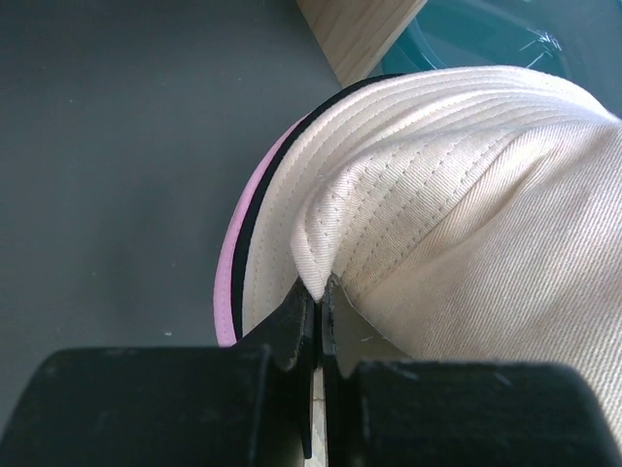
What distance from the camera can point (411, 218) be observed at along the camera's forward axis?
137 millimetres

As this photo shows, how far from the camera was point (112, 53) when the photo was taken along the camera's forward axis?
1.000 ft

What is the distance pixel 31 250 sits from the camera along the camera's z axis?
25.2cm

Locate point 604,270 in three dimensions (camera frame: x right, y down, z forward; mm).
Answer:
(82, 10, 107)

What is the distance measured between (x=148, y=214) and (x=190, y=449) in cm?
28.3

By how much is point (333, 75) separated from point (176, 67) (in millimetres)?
151

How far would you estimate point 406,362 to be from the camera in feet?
0.11

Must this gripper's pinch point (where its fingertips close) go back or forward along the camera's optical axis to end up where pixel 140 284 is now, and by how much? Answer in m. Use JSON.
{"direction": "forward", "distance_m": 0.122}

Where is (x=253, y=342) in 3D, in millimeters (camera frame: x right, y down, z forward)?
(-14, 24, 82)

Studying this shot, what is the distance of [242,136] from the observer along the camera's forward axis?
0.33 m

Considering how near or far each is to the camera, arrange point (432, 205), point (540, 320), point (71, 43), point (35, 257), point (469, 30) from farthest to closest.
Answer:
point (469, 30)
point (71, 43)
point (35, 257)
point (432, 205)
point (540, 320)

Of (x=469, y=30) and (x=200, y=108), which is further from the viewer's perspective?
(x=469, y=30)

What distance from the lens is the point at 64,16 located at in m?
0.30

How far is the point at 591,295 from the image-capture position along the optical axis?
105 millimetres

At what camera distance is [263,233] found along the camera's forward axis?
14.8 centimetres

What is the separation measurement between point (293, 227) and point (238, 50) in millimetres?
278

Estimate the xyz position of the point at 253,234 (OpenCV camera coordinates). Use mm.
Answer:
(-25, 0, 149)

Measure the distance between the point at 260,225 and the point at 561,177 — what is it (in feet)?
0.35

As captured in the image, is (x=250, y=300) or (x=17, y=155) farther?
(x=17, y=155)

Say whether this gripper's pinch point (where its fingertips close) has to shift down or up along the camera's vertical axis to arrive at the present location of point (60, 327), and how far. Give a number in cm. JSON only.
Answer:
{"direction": "down", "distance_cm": 4.2}

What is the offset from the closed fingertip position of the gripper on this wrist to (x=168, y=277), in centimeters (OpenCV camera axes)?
(-11.0, 1.3, 13.0)

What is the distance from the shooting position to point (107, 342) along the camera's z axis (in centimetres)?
25.5

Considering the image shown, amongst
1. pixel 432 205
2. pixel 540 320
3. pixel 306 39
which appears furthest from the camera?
pixel 306 39

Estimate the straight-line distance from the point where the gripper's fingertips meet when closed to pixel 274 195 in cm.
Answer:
3.9

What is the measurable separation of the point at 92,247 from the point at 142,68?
15.4 cm

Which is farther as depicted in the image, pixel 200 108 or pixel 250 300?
pixel 200 108

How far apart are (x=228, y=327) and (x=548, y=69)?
23.37 inches
